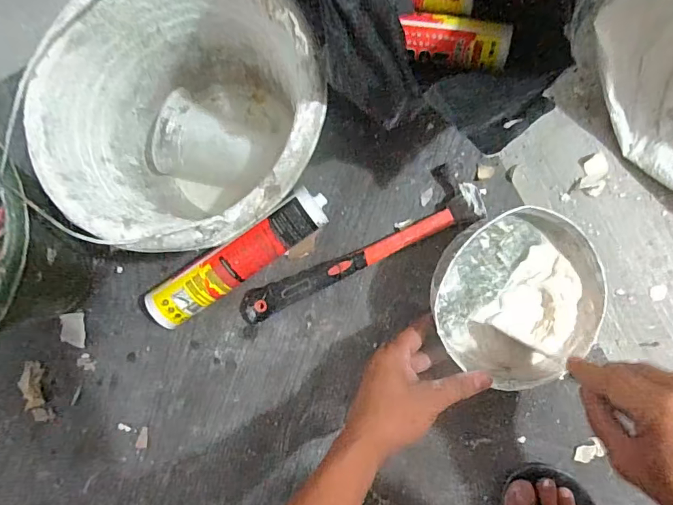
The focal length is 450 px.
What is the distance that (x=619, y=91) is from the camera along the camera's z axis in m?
0.463

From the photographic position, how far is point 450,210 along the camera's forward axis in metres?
0.495

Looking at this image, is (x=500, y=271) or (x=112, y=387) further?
(x=112, y=387)

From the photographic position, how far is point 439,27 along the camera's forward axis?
0.485m

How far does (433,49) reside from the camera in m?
0.495

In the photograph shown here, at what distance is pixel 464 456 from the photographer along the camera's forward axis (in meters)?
0.480

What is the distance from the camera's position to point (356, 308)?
51.8 centimetres

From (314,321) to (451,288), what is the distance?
0.166m

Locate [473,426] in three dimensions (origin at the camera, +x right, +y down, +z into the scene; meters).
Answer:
(0.153, 0.194, 0.479)

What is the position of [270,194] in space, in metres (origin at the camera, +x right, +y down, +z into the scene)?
(-0.051, -0.045, 0.376)

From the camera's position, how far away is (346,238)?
529mm

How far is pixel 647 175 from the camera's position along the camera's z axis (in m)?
0.471

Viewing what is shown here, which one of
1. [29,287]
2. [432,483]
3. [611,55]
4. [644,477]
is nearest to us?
[644,477]

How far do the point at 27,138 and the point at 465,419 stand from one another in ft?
1.630

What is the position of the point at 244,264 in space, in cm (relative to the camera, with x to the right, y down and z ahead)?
(-9.6, 1.5, 49.6)

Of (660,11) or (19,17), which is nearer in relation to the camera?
(660,11)

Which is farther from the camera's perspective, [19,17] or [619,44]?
[19,17]

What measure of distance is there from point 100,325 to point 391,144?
404 mm

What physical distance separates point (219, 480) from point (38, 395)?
0.241m

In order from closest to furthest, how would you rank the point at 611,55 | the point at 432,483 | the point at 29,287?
1. the point at 611,55
2. the point at 432,483
3. the point at 29,287

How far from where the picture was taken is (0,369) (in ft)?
1.836

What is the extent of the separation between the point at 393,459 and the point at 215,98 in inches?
18.20

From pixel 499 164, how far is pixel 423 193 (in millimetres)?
91
